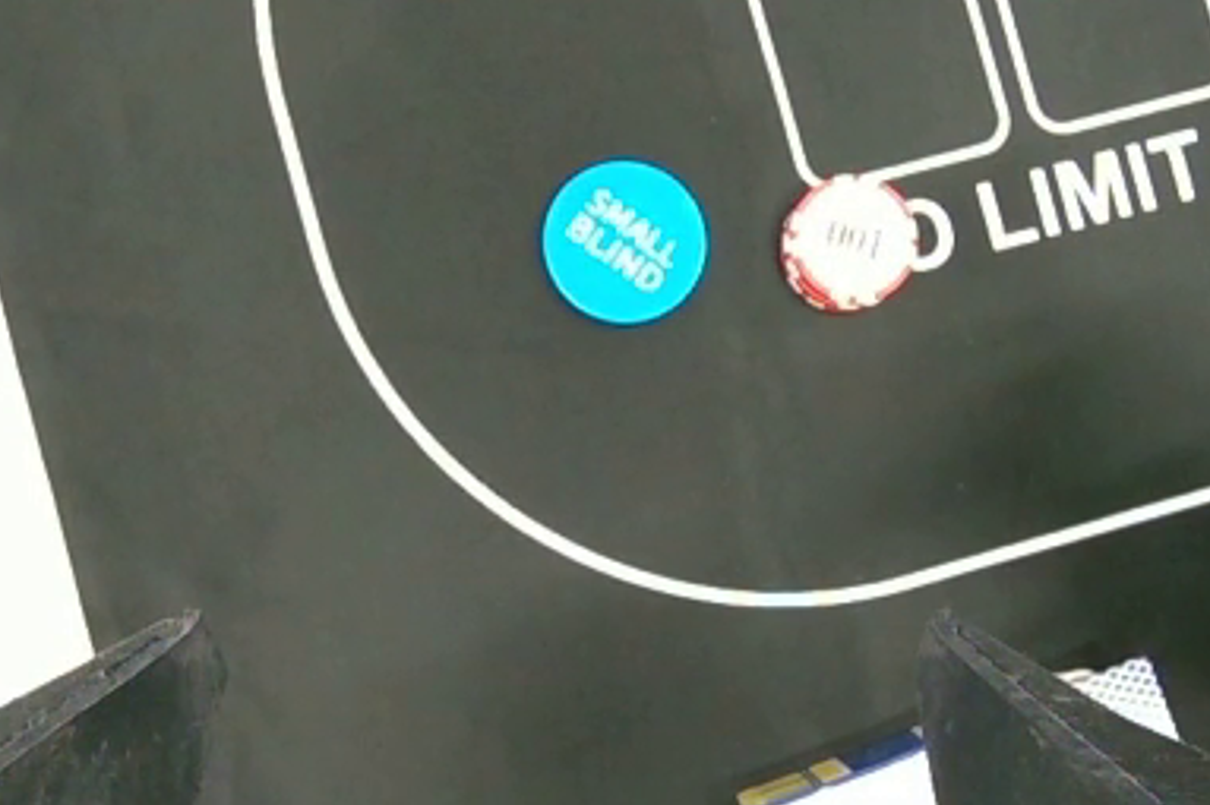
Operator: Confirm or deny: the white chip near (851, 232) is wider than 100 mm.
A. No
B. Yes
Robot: A
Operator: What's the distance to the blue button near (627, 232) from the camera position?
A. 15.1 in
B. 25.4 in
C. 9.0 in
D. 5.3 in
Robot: A
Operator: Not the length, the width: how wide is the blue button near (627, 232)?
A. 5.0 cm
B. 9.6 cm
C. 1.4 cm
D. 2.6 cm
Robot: A
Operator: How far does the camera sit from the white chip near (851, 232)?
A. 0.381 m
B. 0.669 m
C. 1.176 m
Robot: A
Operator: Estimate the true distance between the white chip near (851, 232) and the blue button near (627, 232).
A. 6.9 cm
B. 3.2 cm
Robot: A
